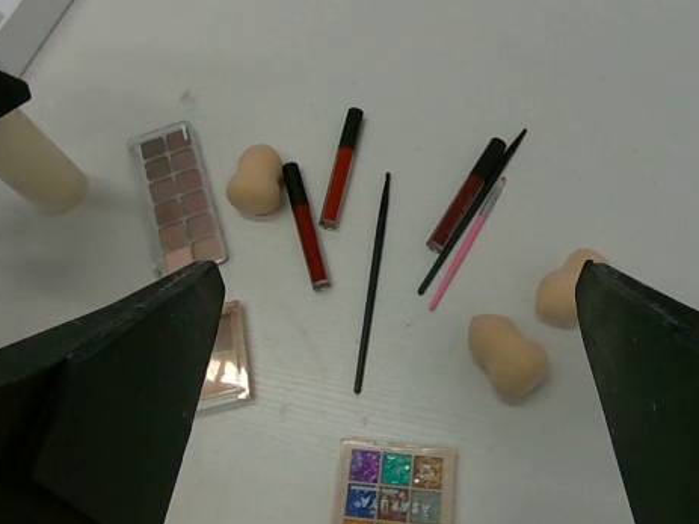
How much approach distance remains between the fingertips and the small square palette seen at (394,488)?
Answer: 0.6 in
